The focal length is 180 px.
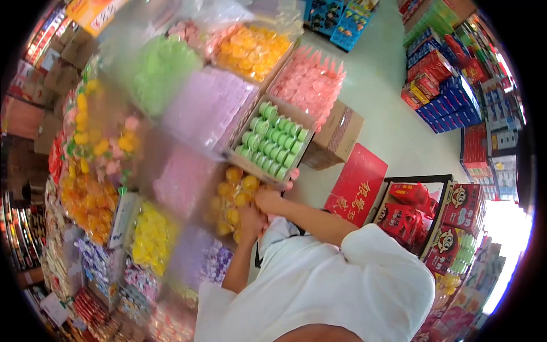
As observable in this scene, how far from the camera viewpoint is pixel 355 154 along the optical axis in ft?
4.843

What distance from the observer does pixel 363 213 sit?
1.439 meters

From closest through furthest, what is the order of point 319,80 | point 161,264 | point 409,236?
point 161,264
point 319,80
point 409,236

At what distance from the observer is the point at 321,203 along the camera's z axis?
1.394 metres

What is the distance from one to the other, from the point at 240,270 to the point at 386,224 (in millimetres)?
1296

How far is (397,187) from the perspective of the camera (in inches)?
47.83

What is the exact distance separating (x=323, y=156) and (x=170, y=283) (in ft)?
3.506

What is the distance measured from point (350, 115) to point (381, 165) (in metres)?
0.979

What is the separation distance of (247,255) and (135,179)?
49.8 centimetres

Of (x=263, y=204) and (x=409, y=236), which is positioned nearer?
(x=263, y=204)

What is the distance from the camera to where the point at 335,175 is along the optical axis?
1429mm

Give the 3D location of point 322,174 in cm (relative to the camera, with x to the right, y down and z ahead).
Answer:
(49.4, 3.7, 139.7)

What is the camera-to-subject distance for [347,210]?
1.451 metres

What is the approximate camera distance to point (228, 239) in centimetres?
76.7

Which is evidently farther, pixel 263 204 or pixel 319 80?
pixel 319 80

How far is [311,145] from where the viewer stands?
1032 millimetres

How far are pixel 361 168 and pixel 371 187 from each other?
0.746ft

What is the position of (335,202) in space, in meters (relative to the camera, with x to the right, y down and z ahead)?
(0.625, 0.283, 1.422)

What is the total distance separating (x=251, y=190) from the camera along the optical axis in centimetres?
69.8

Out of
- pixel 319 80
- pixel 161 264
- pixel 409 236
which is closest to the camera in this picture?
pixel 161 264

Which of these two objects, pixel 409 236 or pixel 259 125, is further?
pixel 409 236

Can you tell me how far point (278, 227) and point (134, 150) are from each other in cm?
56.9

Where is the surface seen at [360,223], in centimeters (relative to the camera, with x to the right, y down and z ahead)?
(93.7, 51.8, 145.6)
